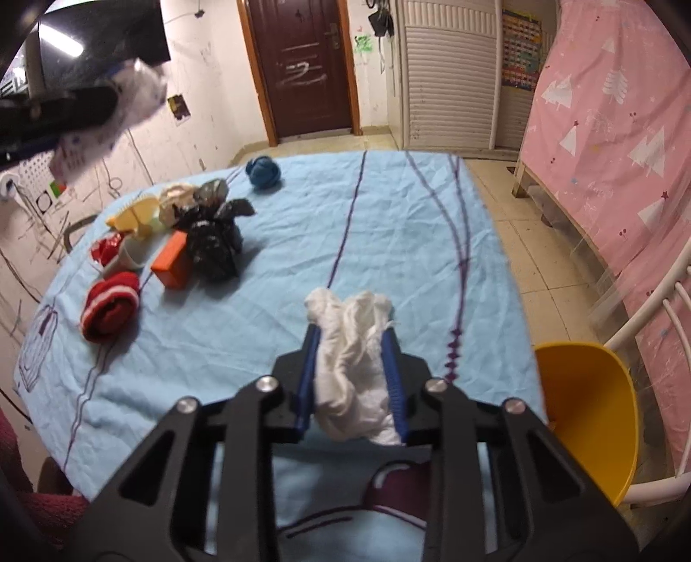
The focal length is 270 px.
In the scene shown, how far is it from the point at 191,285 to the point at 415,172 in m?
0.223

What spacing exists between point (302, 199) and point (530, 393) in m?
0.226

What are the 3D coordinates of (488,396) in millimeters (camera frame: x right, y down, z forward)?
(67, 60, 106)

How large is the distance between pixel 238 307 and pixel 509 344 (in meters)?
0.163

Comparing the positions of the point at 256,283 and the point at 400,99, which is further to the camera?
the point at 400,99

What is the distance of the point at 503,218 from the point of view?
4.318 feet

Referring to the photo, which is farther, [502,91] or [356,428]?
[502,91]

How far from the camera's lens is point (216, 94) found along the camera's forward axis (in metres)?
1.686

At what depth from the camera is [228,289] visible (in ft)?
0.555

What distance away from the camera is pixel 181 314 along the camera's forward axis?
157 mm

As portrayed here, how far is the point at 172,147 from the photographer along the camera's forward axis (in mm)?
1256

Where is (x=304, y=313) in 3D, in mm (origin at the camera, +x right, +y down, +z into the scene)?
(-26, 23, 150)

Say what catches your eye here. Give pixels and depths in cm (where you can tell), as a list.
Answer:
- blue yarn ball [263,172]: 24.1 cm
- orange box [172,259]: 16.4 cm
- crumpled black bag [214,241]: 16.3 cm
- blue-sheeted table [388,241]: 18.3 cm
- rolled red sock [110,311]
- yellow bin [592,415]

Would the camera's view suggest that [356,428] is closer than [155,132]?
Yes

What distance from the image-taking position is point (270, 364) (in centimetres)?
13.0

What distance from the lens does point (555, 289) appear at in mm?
964

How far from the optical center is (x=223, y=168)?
1.946 metres

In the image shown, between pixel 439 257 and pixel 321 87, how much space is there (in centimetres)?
246.0
